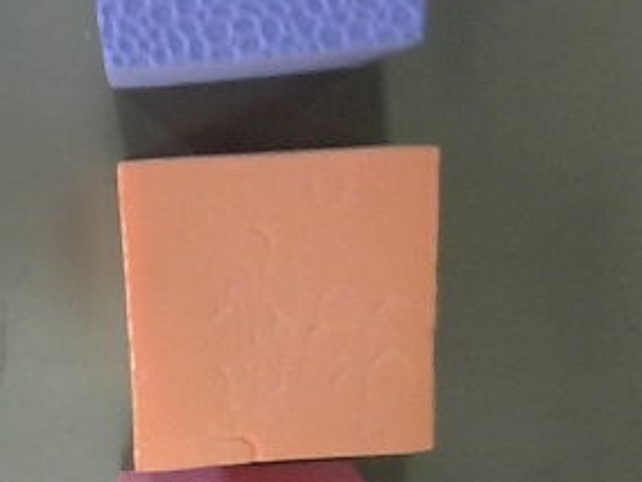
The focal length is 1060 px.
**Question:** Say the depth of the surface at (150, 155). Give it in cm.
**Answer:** 25.3 cm

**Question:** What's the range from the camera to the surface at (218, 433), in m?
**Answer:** 0.201 m

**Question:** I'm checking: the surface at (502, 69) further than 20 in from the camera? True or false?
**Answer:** False

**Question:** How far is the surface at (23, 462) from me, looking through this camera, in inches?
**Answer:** 10.1 in

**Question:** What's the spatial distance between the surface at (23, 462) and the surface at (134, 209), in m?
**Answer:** 0.096 m

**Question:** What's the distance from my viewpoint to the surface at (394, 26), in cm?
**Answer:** 19.7 cm

